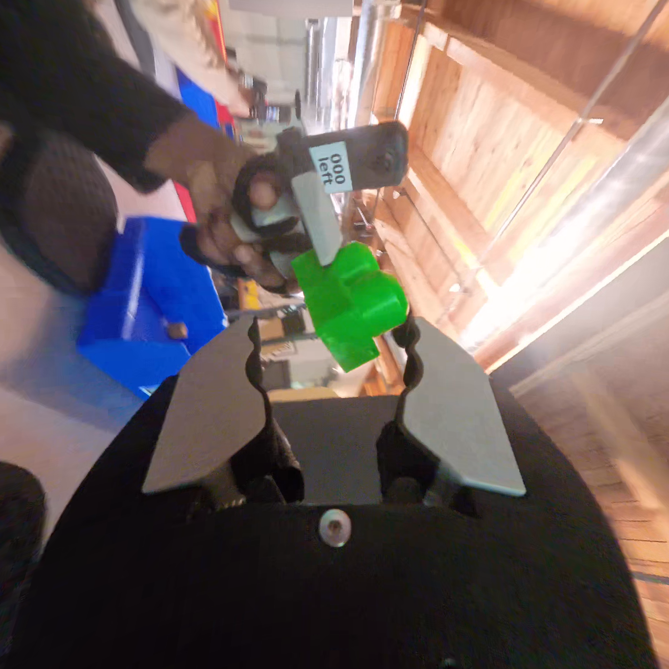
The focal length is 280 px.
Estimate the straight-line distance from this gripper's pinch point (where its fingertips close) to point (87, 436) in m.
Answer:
0.31

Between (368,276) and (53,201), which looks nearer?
(368,276)

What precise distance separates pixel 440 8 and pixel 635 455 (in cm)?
503.3

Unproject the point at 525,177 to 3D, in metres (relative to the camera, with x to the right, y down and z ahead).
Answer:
(1.805, -1.483, 2.646)

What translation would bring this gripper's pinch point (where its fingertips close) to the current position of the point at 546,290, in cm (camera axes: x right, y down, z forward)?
(143.0, -28.9, 174.6)

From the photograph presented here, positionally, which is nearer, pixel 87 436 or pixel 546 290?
pixel 87 436

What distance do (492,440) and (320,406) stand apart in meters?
0.76

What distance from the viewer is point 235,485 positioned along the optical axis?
6.7 centimetres

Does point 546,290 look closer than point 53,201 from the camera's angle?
No

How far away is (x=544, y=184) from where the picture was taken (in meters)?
2.48

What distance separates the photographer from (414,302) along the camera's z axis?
13.894 ft

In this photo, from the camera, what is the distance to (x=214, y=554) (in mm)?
47

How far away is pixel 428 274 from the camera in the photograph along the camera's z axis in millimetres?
4441

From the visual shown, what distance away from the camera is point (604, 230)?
1.52 m

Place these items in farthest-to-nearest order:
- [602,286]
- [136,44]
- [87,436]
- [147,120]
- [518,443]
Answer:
[602,286] → [136,44] → [87,436] → [147,120] → [518,443]

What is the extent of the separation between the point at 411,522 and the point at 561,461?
0.04 meters

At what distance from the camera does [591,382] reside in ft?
7.36

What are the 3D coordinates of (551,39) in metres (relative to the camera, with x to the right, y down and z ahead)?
(1.756, -2.386, 2.268)

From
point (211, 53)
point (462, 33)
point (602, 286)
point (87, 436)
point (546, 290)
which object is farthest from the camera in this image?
point (462, 33)

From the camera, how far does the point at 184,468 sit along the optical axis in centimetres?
6.3

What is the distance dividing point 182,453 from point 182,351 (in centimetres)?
27.3

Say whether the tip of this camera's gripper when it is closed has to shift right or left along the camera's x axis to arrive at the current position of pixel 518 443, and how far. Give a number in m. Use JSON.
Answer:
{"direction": "right", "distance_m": 0.046}

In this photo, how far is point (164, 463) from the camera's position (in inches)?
2.51

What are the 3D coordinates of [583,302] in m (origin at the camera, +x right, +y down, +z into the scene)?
(1.566, -0.203, 1.768)

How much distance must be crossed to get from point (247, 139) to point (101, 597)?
6192 mm

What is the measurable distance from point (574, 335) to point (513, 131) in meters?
2.10

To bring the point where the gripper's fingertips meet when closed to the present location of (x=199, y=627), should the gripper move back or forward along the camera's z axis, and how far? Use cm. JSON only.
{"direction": "back", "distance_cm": 10.5}
